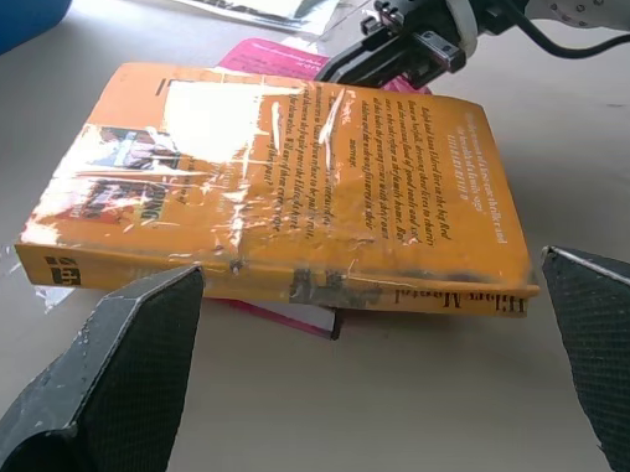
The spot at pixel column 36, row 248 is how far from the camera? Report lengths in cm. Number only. 19.1
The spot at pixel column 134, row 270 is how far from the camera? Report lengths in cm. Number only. 19.5
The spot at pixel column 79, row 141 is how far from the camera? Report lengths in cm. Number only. 23.3
